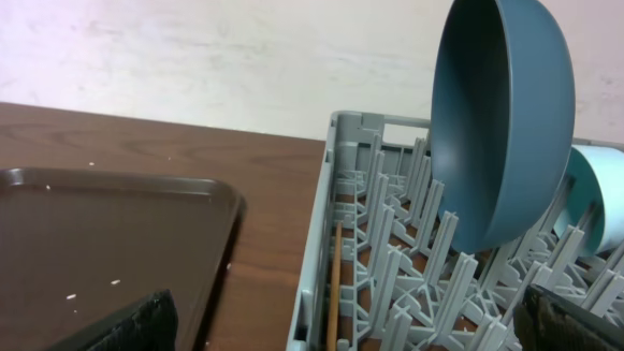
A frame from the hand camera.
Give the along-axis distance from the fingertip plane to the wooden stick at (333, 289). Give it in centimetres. 16
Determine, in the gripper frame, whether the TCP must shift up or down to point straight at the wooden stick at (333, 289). down
